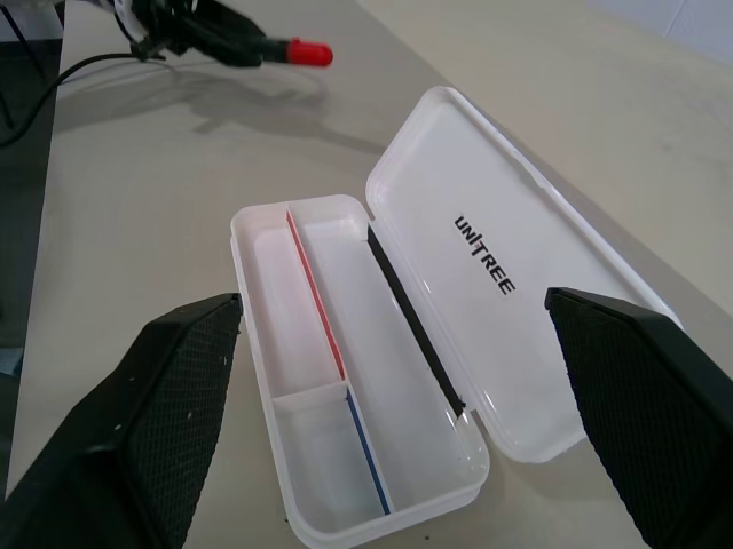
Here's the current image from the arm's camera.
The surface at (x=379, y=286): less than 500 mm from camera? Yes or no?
Yes.
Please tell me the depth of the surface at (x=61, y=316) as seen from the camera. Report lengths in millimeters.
228
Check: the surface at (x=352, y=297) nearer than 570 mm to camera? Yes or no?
Yes.
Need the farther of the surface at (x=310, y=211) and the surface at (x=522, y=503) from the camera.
surface at (x=310, y=211)
